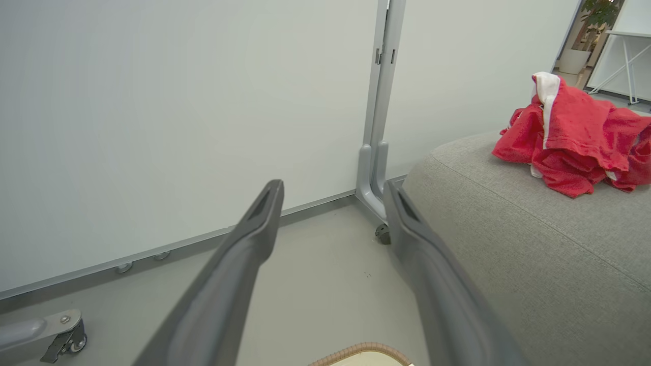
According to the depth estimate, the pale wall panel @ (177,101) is 462 mm from the camera.
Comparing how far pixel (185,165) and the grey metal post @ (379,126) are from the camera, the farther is the grey metal post @ (379,126).
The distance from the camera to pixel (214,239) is 703 mm.
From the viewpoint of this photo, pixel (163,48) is 413 mm away.
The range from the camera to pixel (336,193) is 785 mm.
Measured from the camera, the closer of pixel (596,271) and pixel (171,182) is pixel (596,271).
